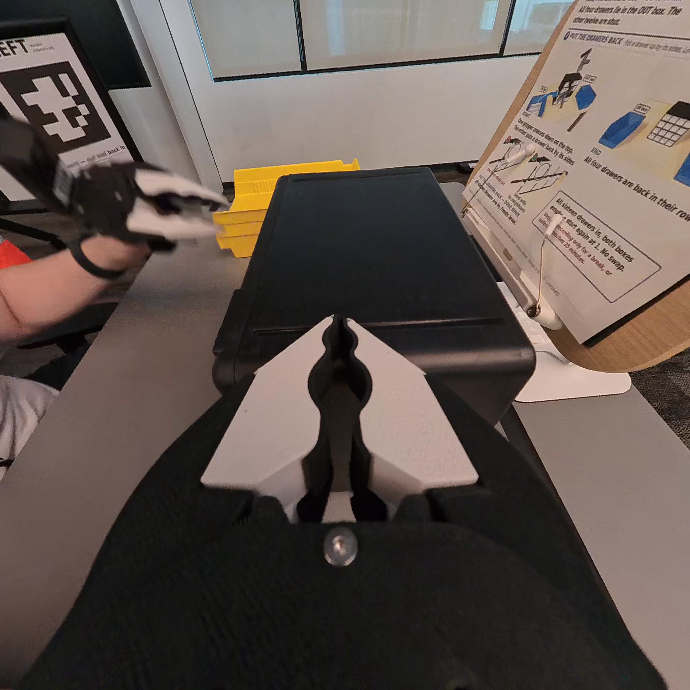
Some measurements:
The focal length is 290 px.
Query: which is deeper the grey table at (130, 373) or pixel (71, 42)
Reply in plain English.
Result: It would be pixel (71, 42).
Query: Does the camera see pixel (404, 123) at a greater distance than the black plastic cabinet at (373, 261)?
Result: Yep.
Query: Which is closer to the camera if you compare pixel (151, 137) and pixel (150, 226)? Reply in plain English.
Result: Pixel (150, 226), by the look of it.
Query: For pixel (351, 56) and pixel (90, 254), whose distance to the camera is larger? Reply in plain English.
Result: That would be pixel (351, 56).
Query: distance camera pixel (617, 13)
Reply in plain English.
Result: That's 24.2 cm.
